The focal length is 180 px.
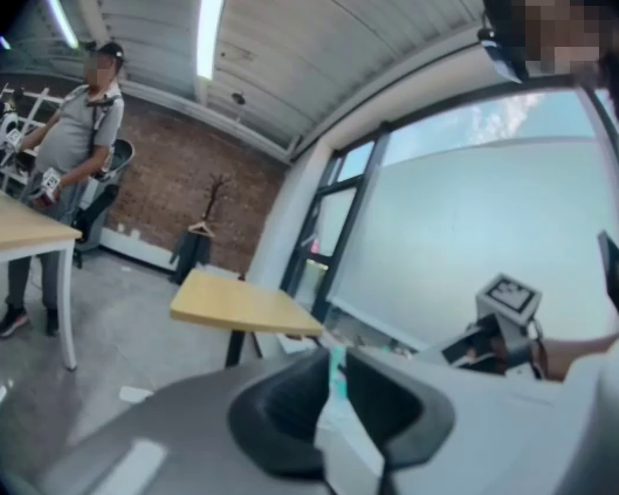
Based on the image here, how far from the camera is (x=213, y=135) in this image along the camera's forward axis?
2.532 m

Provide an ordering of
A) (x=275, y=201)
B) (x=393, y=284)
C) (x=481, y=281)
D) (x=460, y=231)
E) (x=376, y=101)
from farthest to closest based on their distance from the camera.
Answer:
(x=275, y=201) → (x=376, y=101) → (x=393, y=284) → (x=460, y=231) → (x=481, y=281)

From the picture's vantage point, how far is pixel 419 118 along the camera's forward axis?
53.29 inches

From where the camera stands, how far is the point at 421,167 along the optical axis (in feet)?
4.142

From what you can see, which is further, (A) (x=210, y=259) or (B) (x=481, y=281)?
(A) (x=210, y=259)

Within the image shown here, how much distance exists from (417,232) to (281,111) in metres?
2.634

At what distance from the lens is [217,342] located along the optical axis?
1.544 meters

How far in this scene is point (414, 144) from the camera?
1401 mm

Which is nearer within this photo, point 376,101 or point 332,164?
point 376,101

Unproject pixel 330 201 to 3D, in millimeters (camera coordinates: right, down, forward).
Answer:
(250, -563, 2129)

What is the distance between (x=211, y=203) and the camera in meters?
2.596

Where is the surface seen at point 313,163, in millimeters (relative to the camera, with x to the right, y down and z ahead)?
(30, -1209, 2431)

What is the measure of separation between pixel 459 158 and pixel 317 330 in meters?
1.515

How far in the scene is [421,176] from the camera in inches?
48.73

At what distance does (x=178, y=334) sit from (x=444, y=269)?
7.414 ft

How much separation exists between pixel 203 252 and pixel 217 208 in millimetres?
708

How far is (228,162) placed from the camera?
267.3 centimetres
